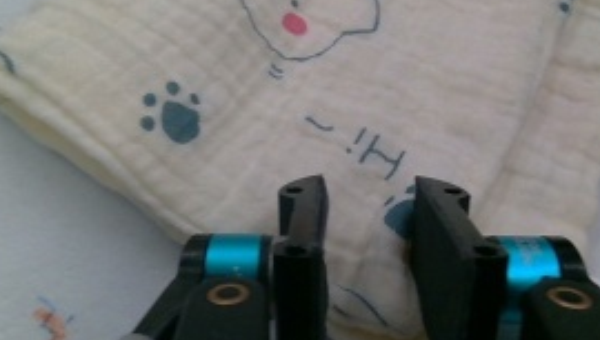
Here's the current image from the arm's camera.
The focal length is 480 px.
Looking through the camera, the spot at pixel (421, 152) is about 120mm away.
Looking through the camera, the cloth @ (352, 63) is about 142mm away.
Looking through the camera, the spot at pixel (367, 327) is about 91mm away.
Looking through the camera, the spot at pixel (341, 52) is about 145mm away.
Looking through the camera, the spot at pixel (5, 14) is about 153mm away.
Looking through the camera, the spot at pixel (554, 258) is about 76mm away.
